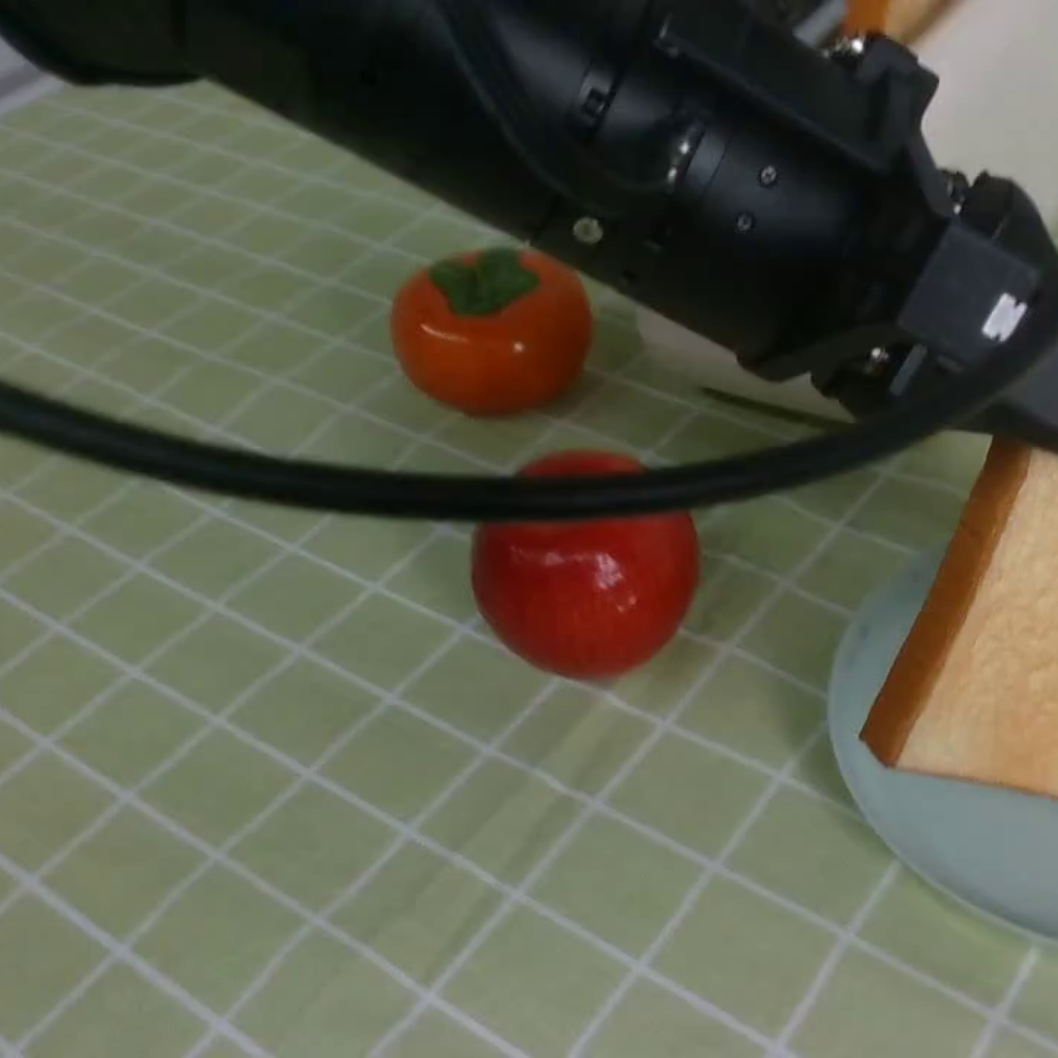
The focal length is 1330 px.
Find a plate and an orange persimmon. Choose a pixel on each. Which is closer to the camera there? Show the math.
Plate: pixel (1027, 869), depth ~ 40.5 cm
Orange persimmon: pixel (490, 331), depth ~ 57.1 cm
Comparison: 40.5 < 57.1
Closer: plate
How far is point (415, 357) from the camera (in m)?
0.58
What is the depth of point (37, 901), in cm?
43.9
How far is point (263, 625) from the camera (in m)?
0.53
